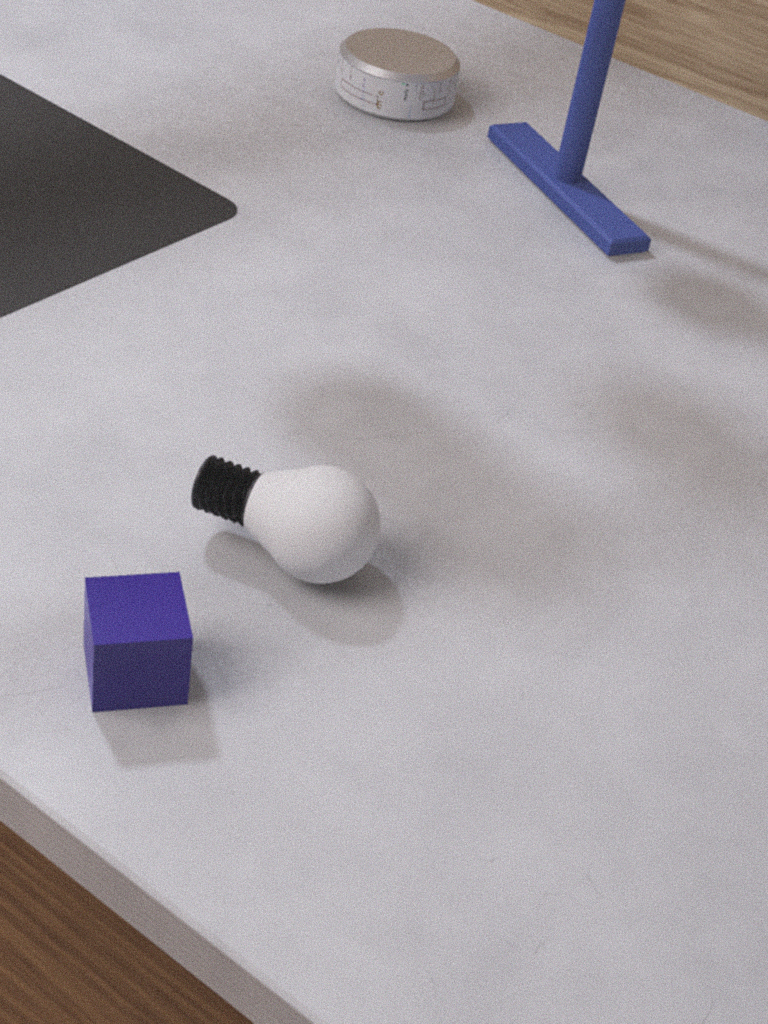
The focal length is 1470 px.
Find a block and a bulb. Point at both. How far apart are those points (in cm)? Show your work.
Block: at (137, 641), depth ≈ 55.0 cm
Bulb: at (296, 515), depth ≈ 61.2 cm
Difference across the image ≈ 7.3 cm
Depth difference = 61.2 - 55.0 = 6.2 cm
Straight-line distance = √(difference across the image² + depth difference²) = √(7.3² + 6.2²) = 9.6 cm
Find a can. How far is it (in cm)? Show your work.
Location: (397, 75)
Opposite edges: (337, 67), (457, 83)
Apparent size = √((457 - 337)² + (83 - 67)²) = 121 px
Actual size ≈ 8.3 cm
Depth = focal length × actual size / apparent size = 1470 × 8.3 / 121 = 100.8 cm
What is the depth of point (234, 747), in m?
0.57
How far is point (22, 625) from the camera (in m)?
0.60
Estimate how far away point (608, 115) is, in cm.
107.2
